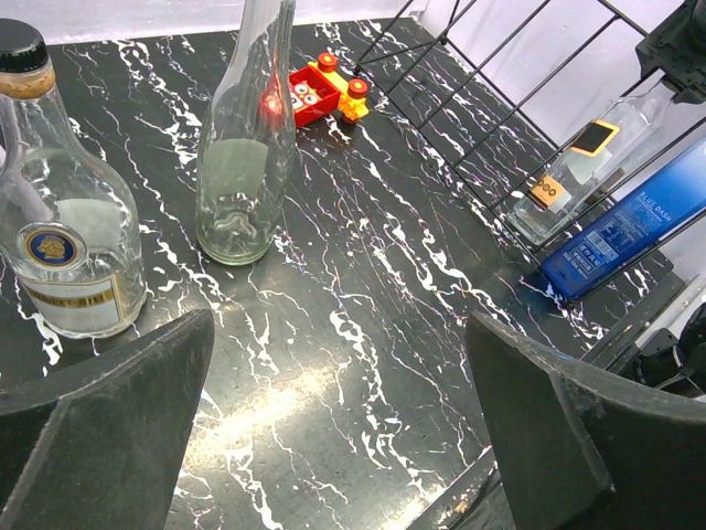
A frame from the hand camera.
**The black cap @ column 23, row 49: left or right of the hand?**
left

